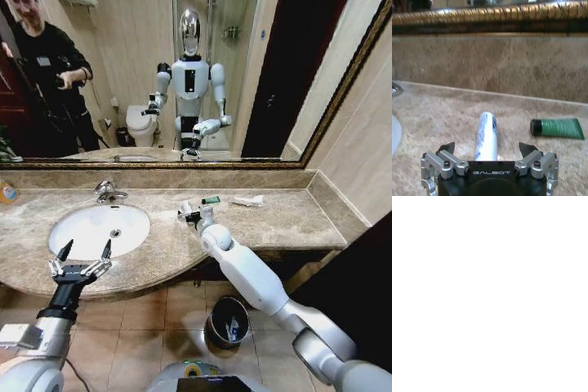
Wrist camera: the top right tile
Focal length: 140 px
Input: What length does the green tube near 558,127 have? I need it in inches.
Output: 4.1 inches
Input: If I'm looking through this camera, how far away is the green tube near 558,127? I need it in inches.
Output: 10.4 inches
